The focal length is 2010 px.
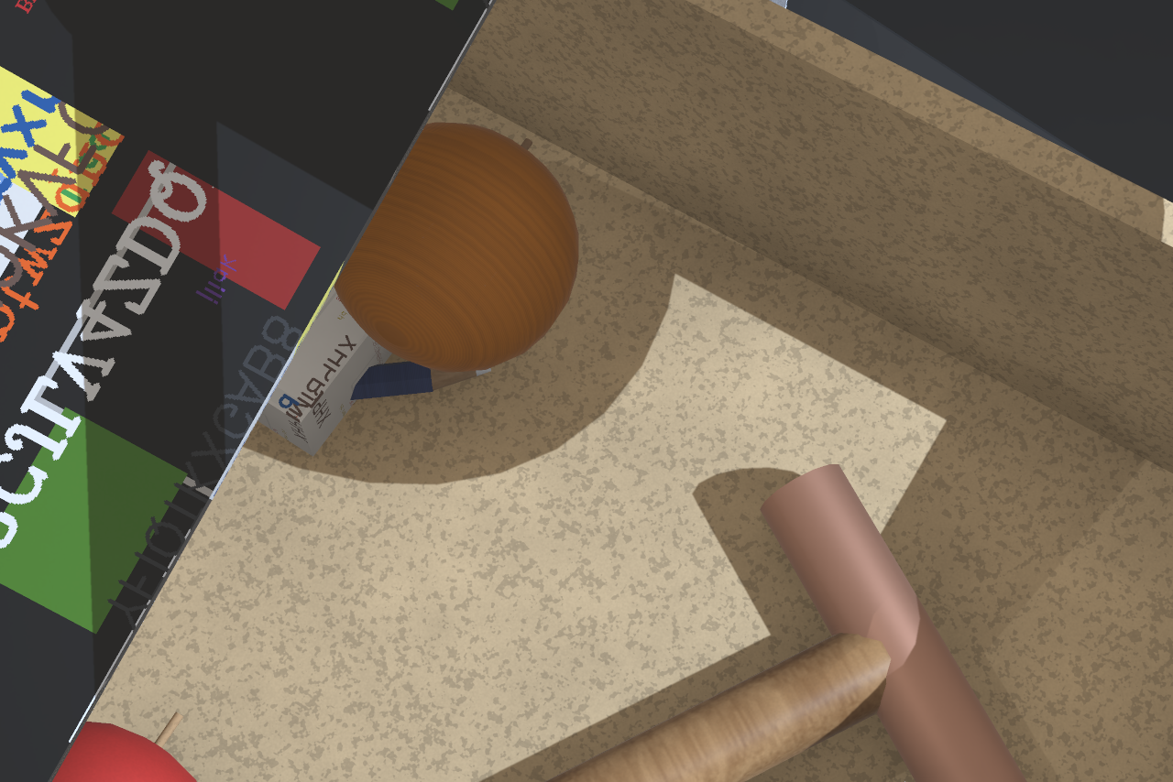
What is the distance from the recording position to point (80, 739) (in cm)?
51.5

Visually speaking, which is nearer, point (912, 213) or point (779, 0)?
point (912, 213)

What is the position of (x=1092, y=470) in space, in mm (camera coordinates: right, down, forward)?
(151, 24, 600)

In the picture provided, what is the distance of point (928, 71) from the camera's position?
25.83 inches

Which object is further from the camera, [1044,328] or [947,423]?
[947,423]

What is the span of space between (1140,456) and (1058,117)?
1.114 metres

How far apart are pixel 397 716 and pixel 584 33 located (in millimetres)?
202

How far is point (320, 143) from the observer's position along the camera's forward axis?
46.4 cm

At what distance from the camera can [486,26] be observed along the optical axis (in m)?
0.601

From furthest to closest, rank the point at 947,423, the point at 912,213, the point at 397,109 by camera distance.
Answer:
1. the point at 947,423
2. the point at 912,213
3. the point at 397,109

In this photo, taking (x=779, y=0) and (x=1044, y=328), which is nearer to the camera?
(x=1044, y=328)

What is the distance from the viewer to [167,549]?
1.485 feet

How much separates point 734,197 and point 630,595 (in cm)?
12.4

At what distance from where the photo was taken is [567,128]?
629 millimetres

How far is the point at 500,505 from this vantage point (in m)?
0.597

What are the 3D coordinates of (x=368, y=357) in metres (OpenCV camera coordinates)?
(-0.065, -0.010, 0.599)

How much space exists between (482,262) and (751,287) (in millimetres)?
121

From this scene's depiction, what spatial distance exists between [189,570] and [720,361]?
0.562 feet

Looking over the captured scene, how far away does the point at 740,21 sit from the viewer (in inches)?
20.62

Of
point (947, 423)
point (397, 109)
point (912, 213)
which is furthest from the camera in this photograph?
point (947, 423)

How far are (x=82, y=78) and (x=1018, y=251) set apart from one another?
248mm

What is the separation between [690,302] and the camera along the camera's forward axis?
2.041ft

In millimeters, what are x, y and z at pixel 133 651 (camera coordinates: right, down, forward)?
(-131, 75, 581)
